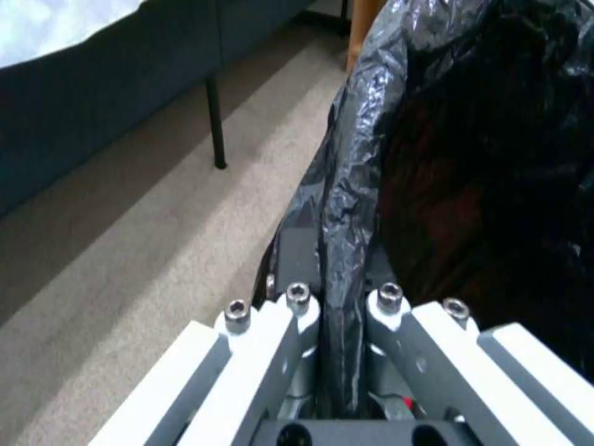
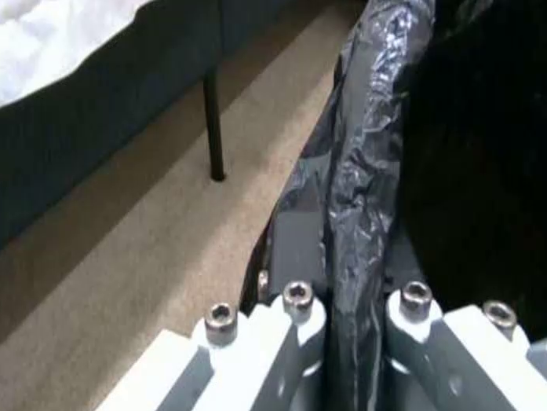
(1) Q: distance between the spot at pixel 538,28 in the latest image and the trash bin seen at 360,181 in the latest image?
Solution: 5.0 in.
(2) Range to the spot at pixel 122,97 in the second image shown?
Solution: 18.0 in.
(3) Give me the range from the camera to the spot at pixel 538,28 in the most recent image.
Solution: 6.4 in.
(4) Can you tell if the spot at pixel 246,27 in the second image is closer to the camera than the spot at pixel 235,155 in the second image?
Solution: Yes.
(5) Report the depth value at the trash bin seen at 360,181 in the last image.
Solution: 3.9 in.
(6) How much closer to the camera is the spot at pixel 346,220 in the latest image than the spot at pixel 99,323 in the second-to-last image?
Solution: 15.2 in.
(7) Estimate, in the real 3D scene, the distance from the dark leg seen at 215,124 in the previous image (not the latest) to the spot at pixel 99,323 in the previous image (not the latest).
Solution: 15.0 in.
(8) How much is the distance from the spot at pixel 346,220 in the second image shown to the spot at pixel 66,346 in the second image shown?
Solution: 21.8 in.
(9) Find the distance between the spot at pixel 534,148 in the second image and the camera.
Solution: 7.7 in.
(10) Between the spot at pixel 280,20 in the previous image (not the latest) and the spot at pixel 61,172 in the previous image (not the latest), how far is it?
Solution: 23.6 in.
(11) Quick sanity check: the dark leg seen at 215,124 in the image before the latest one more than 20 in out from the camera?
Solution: Yes.
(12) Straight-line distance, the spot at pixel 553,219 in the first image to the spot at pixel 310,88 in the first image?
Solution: 35.7 in.
